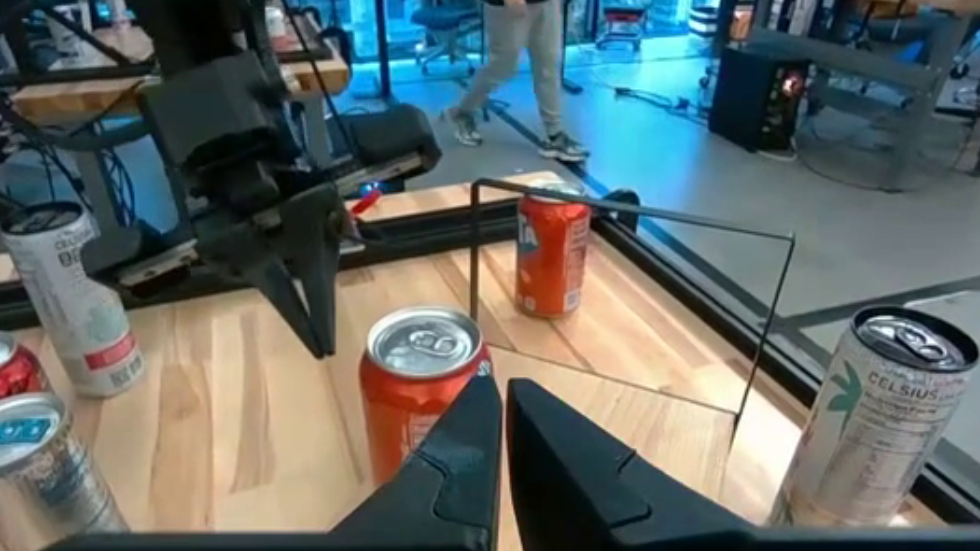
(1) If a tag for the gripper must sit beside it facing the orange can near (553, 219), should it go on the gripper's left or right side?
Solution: Right
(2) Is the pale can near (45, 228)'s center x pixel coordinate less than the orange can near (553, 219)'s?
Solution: Yes
